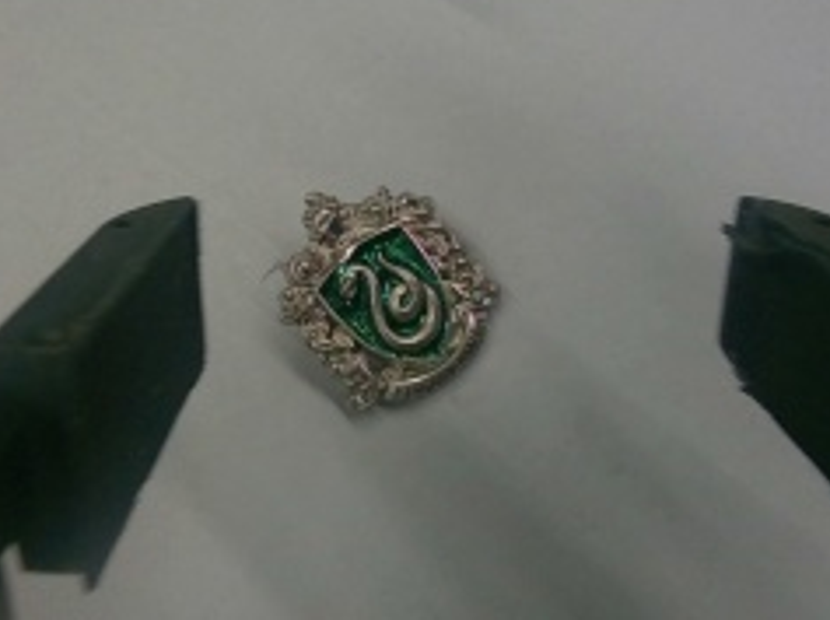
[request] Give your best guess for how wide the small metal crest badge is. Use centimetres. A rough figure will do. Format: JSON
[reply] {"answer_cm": 4}
